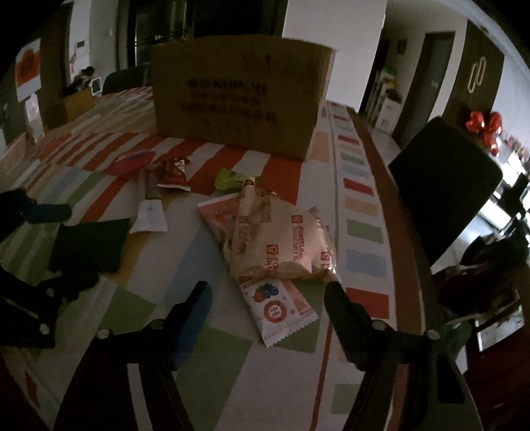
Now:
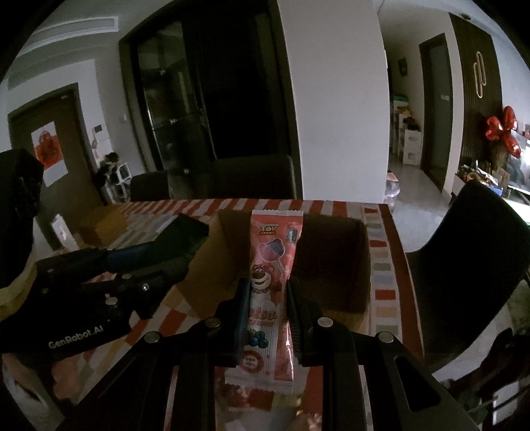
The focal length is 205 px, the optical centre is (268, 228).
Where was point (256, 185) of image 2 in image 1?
hidden
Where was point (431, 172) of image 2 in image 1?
[401, 142]
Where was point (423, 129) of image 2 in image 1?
[403, 104]
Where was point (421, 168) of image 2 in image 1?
[392, 136]
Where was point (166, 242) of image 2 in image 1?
moved
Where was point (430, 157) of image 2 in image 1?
[403, 129]
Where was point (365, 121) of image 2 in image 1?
[347, 63]
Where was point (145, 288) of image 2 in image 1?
on the gripper
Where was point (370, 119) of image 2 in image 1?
[352, 63]
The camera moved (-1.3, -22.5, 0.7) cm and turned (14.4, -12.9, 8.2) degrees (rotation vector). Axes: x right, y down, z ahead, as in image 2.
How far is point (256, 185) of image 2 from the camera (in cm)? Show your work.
Match in image 1: hidden, so can't triangulate
Depth by eye ≈ 77.1 cm
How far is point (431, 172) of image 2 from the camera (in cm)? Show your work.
Match in image 1: (401, 142)
Lens distortion: too large to triangulate
Depth by eye ≈ 228.2 cm
